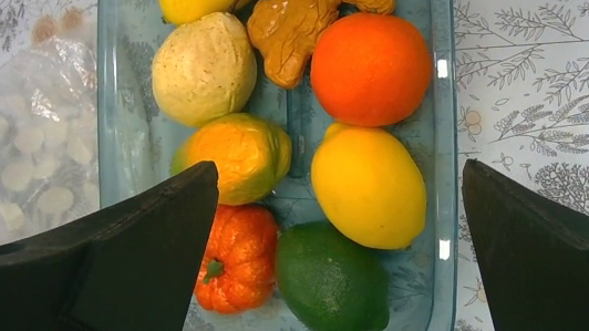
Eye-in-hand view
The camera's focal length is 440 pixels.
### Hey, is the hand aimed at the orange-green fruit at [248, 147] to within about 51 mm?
No

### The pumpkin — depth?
About 300 mm

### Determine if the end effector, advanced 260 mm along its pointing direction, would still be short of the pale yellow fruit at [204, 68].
No

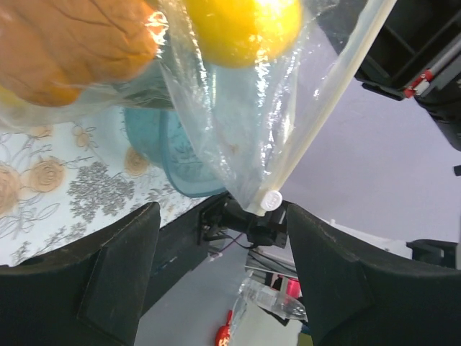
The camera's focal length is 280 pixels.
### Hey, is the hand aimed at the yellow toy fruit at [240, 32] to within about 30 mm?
No

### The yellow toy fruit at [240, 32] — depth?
About 125 mm

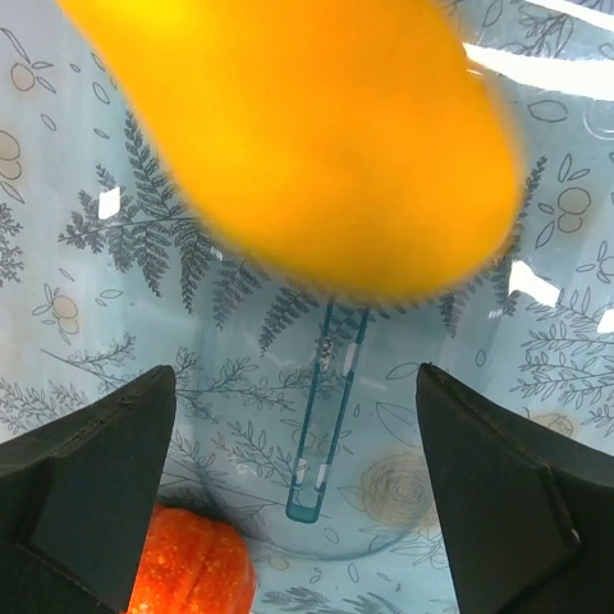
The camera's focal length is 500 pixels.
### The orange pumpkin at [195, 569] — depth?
About 191 mm

